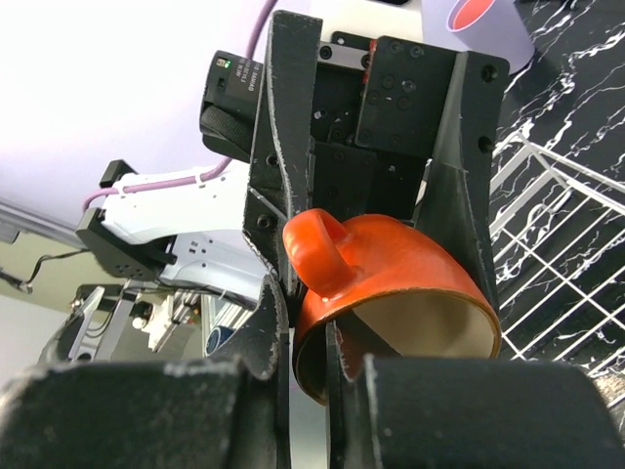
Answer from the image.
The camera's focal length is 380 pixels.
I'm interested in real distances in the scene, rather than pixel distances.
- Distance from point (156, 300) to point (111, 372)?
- 1542 mm
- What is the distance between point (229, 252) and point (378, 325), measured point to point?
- 399 mm
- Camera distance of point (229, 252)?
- 506 mm
